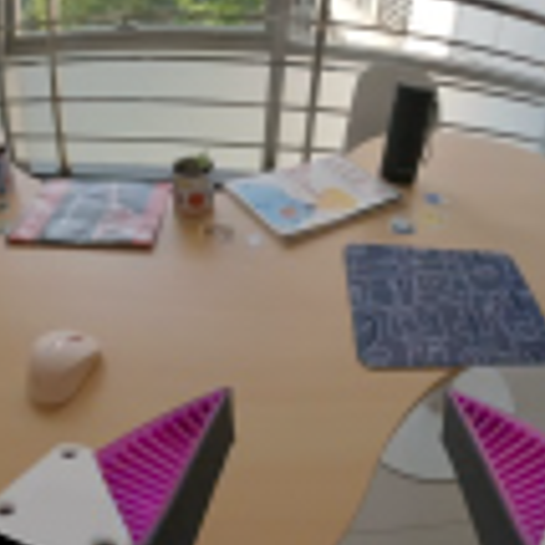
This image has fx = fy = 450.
(1) please estimate depth for point column 374, row 104
I need it in centimetres.
Solution: roughly 149.8 cm
(2) what is distance of point column 425, row 28 to the camera
I need it in centimetres.
Solution: roughly 179.6 cm
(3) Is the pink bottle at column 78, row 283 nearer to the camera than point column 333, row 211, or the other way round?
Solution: I can't find the pink bottle in this picture.
(4) Locate a wooden table with one point.
Solution: column 252, row 328
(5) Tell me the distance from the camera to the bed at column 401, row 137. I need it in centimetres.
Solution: I can't spot any bed.
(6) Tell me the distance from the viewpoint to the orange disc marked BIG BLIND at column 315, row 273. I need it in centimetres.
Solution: The camera can't see the orange disc marked BIG BLIND from here.
